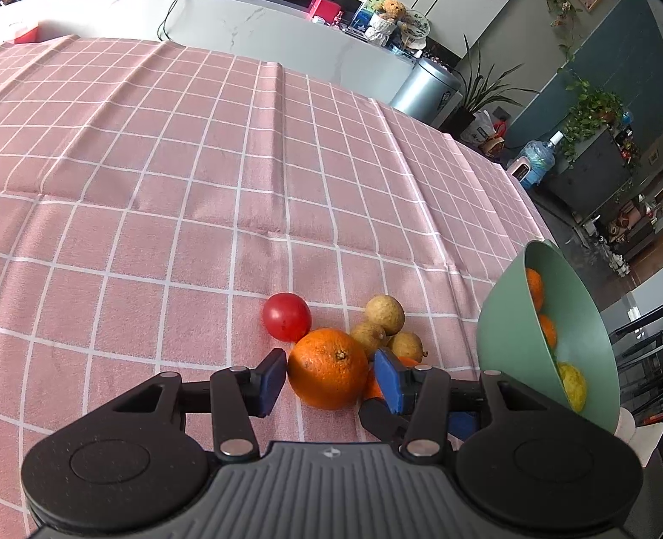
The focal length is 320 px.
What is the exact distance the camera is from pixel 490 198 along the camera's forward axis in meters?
0.470

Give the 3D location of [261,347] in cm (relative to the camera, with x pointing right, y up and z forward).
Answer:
(-3.9, -4.3, 17.2)

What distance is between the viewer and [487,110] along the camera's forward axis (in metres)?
1.960

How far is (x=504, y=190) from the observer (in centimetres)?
54.0

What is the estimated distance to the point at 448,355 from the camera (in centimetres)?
22.9

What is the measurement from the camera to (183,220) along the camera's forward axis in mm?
190

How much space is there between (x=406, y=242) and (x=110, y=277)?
0.780ft

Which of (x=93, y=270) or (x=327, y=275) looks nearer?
(x=93, y=270)

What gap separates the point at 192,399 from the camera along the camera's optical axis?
88 mm

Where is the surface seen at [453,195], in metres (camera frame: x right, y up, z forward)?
(0.162, 0.099, 0.394)

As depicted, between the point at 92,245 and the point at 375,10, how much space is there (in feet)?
5.994

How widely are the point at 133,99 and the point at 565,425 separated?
374 millimetres

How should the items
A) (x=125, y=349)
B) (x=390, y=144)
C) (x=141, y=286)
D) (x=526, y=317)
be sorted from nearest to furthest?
(x=125, y=349)
(x=141, y=286)
(x=526, y=317)
(x=390, y=144)

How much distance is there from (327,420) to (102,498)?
142 millimetres

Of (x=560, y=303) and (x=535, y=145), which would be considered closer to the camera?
(x=560, y=303)

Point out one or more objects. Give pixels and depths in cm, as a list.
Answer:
- red tomato (286, 316): 16.8 cm
- pink checked tablecloth (158, 186): 19.8 cm
- large orange (328, 369): 13.8 cm

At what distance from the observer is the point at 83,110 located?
201 millimetres

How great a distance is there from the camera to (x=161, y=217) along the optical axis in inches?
7.25
